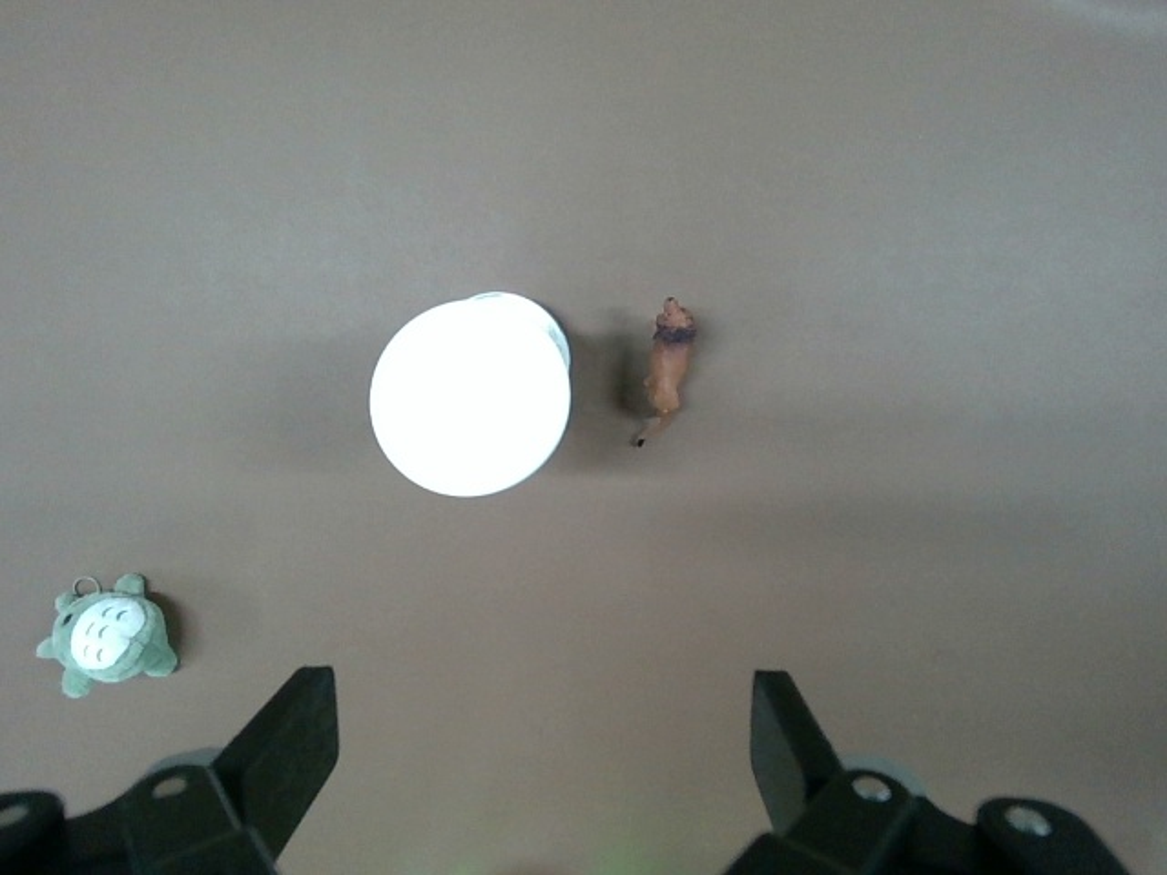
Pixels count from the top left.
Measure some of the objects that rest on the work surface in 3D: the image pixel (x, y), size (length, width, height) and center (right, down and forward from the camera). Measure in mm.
1. brown animal figurine: [675, 334]; [122, 31, 77]; [67, -50, 589] mm

